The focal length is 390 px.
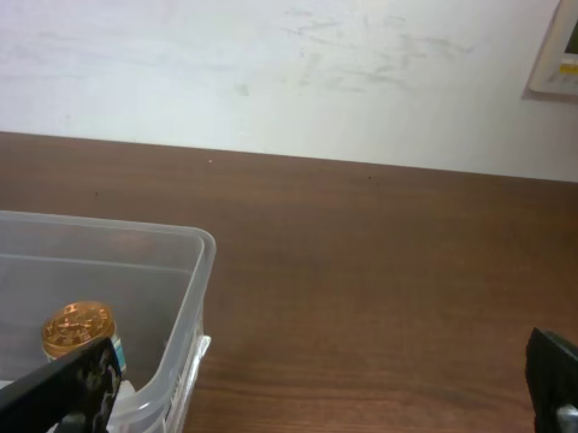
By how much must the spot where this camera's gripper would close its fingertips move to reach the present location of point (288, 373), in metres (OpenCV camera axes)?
(-0.004, 0.082, 0.195)

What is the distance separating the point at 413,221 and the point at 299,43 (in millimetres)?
289

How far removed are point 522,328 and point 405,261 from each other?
0.12m

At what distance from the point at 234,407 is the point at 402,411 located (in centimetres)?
11.7

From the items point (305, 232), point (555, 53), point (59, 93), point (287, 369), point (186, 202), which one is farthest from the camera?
point (59, 93)

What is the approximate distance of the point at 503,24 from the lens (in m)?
0.51

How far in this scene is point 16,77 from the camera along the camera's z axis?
1.889 ft

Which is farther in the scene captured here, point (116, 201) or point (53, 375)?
point (116, 201)

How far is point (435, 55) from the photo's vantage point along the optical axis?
0.54 metres

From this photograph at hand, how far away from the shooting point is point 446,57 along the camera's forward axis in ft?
1.76

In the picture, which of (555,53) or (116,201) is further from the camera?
(555,53)

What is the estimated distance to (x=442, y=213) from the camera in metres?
0.51

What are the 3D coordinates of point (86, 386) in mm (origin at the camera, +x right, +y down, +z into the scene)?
(-41, 35, 81)

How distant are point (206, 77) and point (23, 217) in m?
0.37

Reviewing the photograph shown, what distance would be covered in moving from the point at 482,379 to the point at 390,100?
0.41 metres

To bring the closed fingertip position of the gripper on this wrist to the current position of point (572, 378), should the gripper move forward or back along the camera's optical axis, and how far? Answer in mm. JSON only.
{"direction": "back", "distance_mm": 23}

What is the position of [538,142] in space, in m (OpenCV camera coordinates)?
(0.394, -0.117, 0.594)

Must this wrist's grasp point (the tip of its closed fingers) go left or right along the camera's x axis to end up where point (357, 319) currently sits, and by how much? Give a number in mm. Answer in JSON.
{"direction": "right", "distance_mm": 56}

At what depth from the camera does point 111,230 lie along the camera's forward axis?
0.26 m

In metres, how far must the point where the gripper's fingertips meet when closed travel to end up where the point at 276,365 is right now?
0.22

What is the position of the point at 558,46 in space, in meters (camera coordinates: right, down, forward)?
(0.366, -0.232, 0.509)

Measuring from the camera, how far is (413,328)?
336 mm

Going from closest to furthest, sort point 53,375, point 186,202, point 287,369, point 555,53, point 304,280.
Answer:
point 53,375
point 287,369
point 304,280
point 186,202
point 555,53

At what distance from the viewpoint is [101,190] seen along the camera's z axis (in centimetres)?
49.1

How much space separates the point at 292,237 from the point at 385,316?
14.0 centimetres

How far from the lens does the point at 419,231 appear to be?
469mm

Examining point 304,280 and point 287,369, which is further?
point 304,280
